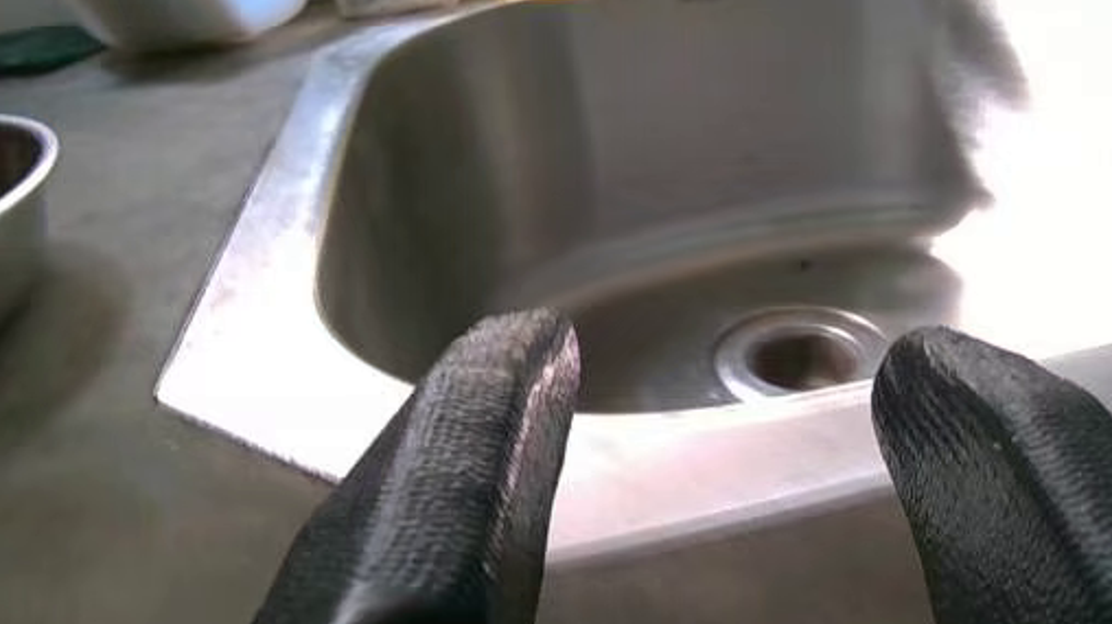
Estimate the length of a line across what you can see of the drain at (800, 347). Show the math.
True span ~ 10.3 cm
Edges: (717, 362), (881, 334)
Span in the image = sqrt((881 - 717)**2 + (362 - 334)**2) = 166 px
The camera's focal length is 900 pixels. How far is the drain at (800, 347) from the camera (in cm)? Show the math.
Depth = focal length * true span / span in the image = 900 * 10.3 / 166 = 55.8 cm
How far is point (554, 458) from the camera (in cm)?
9.7
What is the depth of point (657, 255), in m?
0.600
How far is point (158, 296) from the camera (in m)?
0.222
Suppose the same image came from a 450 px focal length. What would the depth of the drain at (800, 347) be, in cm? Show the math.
Depth = focal length * true span / span in the image = 450 * 10.3 / 166 = 27.9 cm
